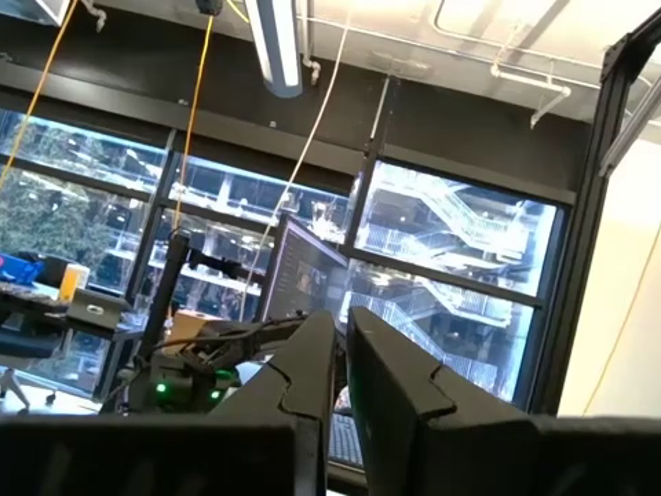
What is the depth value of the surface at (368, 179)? Maybe 3377 millimetres.
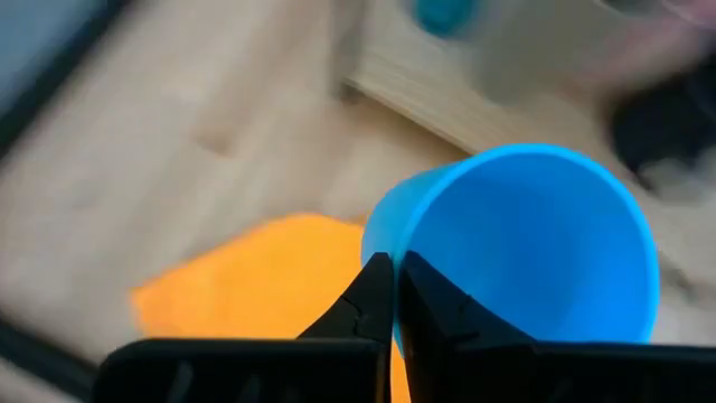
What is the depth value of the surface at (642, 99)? Maybe 290 millimetres.
